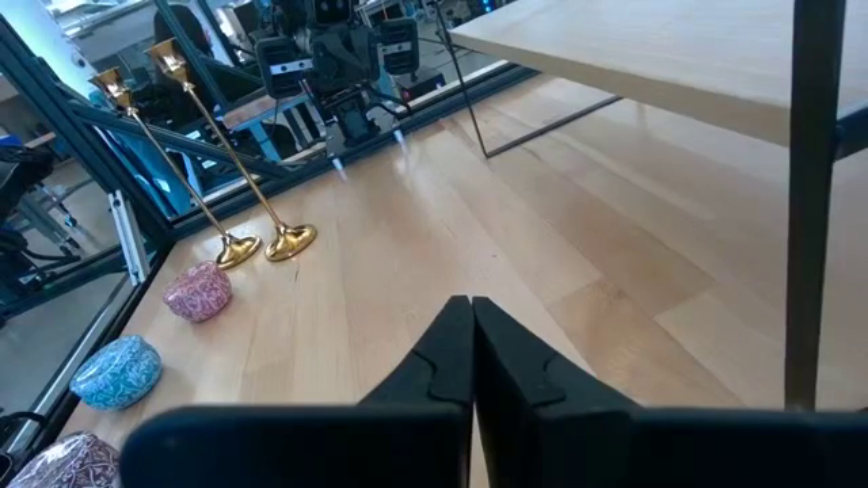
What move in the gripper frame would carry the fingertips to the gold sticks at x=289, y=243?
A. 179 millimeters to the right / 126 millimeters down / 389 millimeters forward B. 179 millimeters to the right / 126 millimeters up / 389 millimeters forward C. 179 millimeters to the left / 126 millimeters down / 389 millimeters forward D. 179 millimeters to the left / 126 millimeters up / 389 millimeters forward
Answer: C
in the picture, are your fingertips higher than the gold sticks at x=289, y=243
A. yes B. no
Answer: B
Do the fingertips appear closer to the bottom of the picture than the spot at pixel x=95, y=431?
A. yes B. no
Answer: B
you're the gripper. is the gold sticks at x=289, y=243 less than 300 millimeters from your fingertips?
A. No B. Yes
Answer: A
